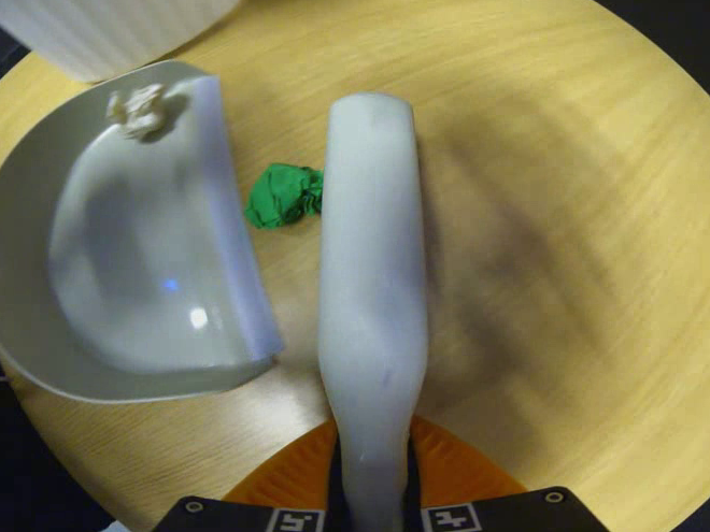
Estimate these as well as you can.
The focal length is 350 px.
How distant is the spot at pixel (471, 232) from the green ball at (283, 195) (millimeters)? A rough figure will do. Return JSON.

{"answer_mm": 94}

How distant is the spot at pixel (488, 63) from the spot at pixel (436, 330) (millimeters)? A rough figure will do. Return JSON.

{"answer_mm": 193}

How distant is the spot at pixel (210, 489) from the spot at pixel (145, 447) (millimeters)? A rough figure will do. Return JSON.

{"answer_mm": 49}

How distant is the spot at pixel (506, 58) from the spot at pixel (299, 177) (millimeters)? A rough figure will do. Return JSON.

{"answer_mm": 172}

